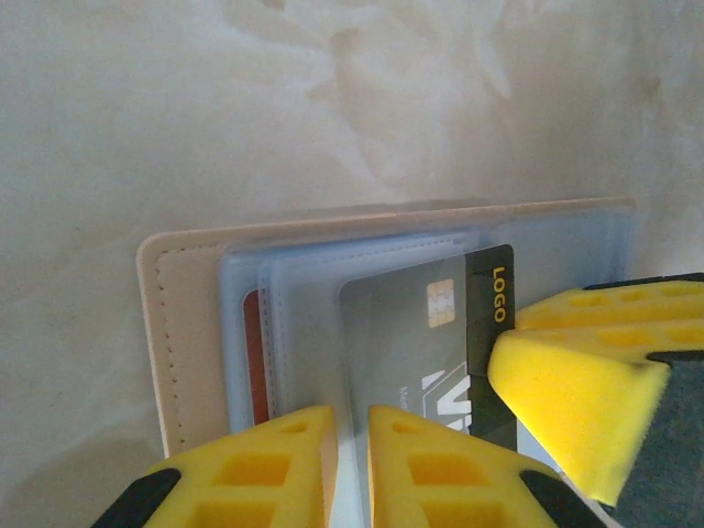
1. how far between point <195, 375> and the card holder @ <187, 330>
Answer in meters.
The distance is about 0.010 meters.
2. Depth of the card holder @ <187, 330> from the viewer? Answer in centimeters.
Its depth is about 8.6 centimeters.
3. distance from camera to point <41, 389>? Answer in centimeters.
Point <41, 389> sits about 7.5 centimeters away.
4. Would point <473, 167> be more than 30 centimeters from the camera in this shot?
no
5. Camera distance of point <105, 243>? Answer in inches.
I'd say 3.0 inches.
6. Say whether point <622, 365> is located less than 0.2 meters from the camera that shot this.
yes
